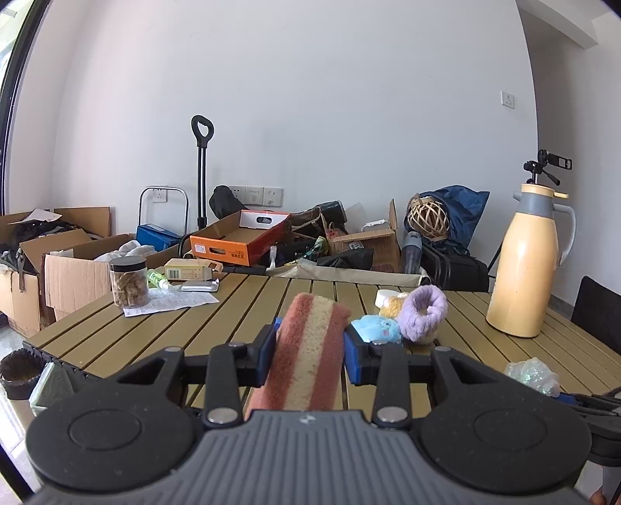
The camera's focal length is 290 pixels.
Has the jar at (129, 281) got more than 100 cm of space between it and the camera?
no
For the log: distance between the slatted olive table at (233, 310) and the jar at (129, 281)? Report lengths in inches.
About 9.0 in apart.
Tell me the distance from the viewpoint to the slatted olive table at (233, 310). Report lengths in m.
0.564 m.
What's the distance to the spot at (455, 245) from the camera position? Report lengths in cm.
Estimated at 110.9 cm.
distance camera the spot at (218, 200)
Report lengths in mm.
Roughly 1237 mm from the viewpoint.
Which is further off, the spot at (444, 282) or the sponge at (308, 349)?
I'd go with the spot at (444, 282).
